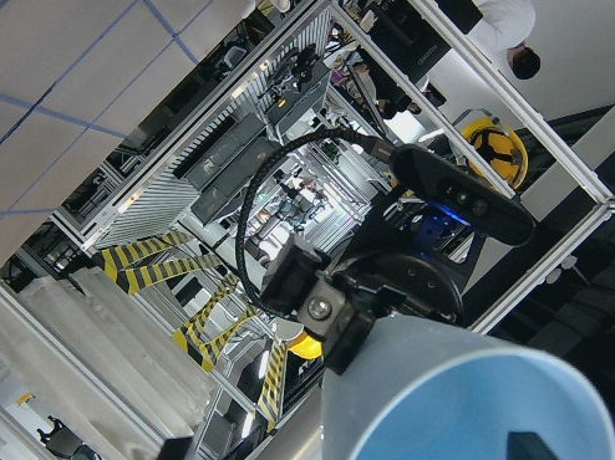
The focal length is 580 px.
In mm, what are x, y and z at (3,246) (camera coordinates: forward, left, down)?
(1287, 681, 38)

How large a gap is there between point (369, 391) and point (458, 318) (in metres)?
0.14

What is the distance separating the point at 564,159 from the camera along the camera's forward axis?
1.32 meters

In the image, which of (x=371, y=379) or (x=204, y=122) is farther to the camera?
(x=204, y=122)

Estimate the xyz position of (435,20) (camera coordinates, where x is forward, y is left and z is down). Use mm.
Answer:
(1311, -286, -471)

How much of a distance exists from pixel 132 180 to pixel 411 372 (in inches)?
72.85

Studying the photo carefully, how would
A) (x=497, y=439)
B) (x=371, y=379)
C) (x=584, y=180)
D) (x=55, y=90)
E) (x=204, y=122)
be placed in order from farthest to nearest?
(x=204, y=122), (x=584, y=180), (x=55, y=90), (x=497, y=439), (x=371, y=379)

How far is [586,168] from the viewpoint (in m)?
1.32

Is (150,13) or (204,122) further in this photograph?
(204,122)

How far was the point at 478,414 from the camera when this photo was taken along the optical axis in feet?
0.75

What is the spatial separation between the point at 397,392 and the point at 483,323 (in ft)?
4.16

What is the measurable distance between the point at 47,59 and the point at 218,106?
3.540ft

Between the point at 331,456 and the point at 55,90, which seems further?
the point at 55,90

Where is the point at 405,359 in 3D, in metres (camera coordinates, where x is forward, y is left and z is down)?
(0.186, -0.032, 0.042)

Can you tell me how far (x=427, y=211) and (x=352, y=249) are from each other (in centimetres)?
5.0

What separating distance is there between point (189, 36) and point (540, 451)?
116.3cm

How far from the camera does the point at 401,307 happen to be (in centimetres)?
29.9

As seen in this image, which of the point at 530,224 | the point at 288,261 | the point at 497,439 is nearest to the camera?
the point at 497,439

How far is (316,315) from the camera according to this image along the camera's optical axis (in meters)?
0.23

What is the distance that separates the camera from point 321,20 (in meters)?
2.03

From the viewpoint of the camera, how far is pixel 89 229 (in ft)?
6.44

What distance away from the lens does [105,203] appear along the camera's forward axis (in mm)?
1936

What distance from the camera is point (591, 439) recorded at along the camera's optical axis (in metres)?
0.18
